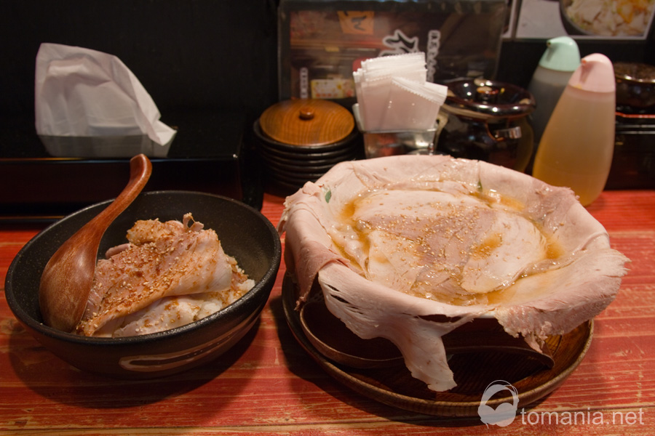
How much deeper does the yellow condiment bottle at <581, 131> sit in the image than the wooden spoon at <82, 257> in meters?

0.160m.

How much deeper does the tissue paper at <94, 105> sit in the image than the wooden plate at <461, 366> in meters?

0.182m.

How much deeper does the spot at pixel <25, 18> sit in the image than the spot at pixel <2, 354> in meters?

0.204m.

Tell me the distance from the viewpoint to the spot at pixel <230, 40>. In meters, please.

0.663m.

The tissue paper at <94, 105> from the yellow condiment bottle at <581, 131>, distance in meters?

0.495m.

